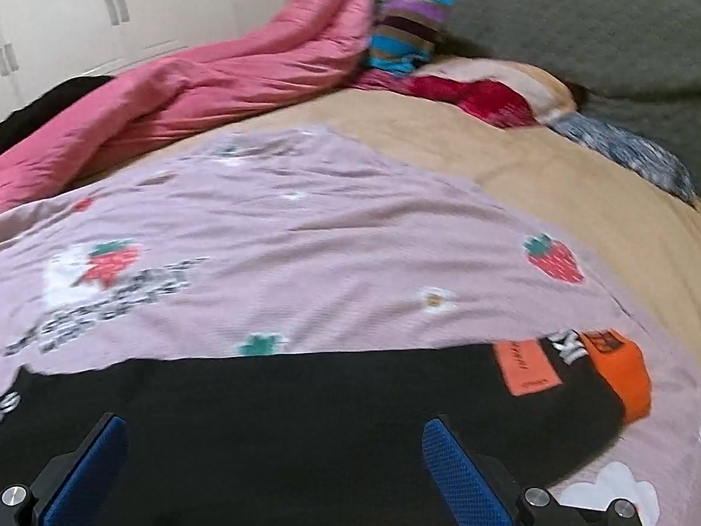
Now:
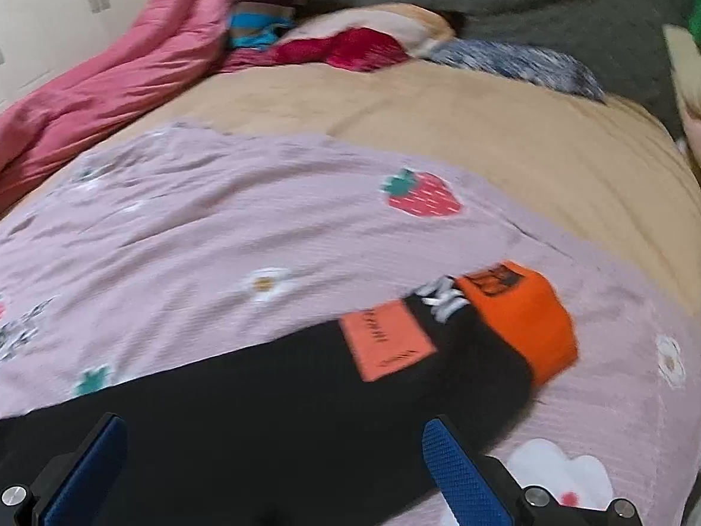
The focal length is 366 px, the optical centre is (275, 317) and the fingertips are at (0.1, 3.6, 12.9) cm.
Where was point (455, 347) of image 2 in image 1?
[575, 384]
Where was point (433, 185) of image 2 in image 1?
[563, 253]
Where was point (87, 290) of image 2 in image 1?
[255, 261]
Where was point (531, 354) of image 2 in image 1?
[625, 401]
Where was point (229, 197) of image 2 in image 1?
[398, 215]
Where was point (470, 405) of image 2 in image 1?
[581, 427]
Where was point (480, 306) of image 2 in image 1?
[595, 358]
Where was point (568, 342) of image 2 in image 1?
[646, 399]
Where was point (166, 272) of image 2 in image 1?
[341, 266]
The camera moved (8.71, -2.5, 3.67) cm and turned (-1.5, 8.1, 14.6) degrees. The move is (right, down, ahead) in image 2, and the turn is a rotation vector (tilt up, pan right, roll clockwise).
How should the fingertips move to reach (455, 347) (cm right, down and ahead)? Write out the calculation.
Same point in image 1: (575, 384)
Lens distortion: too large to triangulate
Estimated depth ≈ 17.4 cm
Right of the camera ≈ 9.4 cm
Down from the camera ≈ 1.6 cm
From the fingertips = (right, down, depth) − fingertips = (9.4, 1.6, 17.4) − (0.1, 3.6, 12.9) = (9.3, -2.0, 4.5) cm
Between the fingers? no
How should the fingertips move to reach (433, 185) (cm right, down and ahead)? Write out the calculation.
Same point in image 1: (563, 253)
Lens distortion: too large to triangulate
Estimated depth ≈ 27.6 cm
Right of the camera ≈ 13.4 cm
Down from the camera ≈ -11.3 cm
From the fingertips = (right, down, depth) − fingertips = (13.4, -11.3, 27.6) − (0.1, 3.6, 12.9) = (13.3, -14.9, 14.7) cm
Between the fingers? no
